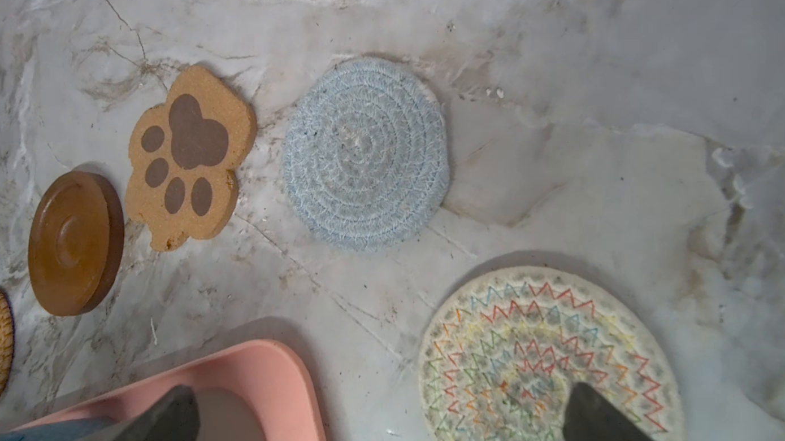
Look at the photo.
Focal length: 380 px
> How far is it from the fingertips to the patterned coaster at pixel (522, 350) (metres)?
0.102 m
